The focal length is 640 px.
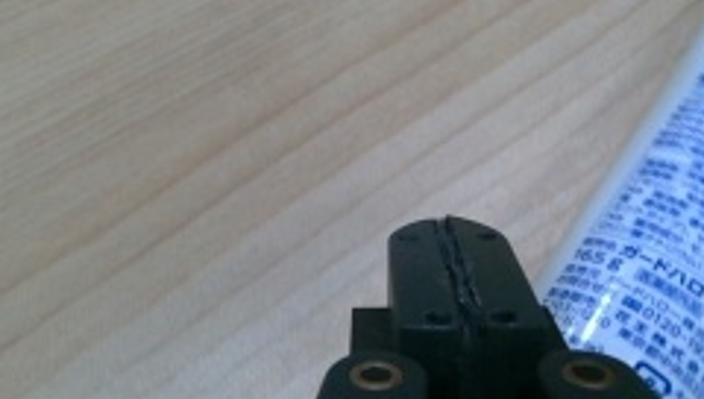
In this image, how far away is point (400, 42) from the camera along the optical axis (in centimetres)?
16.2

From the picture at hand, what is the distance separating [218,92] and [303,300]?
5.7cm

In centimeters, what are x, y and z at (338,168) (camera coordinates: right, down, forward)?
(-0.3, -0.7, 14.8)

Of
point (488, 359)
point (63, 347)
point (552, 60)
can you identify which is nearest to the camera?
point (488, 359)

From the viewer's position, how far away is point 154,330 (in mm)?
134

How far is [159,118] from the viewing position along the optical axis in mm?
155

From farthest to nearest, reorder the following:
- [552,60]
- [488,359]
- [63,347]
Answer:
[552,60] > [63,347] > [488,359]

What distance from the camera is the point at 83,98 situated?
0.16 metres

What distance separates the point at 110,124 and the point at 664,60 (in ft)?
0.45

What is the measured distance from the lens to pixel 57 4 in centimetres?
17.0

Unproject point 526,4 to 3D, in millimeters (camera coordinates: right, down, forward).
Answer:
(45, -50, 166)

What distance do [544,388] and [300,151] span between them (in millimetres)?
94

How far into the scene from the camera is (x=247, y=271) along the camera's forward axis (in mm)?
138

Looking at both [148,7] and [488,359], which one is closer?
[488,359]

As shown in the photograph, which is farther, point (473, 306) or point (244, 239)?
point (244, 239)

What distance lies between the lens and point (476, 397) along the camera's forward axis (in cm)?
7.6

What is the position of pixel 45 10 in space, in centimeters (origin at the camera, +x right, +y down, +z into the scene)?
(-7.9, -4.9, 17.0)

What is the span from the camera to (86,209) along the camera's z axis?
0.479ft

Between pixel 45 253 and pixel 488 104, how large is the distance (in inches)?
4.21

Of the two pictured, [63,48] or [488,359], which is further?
[63,48]

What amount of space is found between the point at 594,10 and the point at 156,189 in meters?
0.12

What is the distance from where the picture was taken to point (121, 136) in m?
0.15

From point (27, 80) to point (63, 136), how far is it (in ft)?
0.06
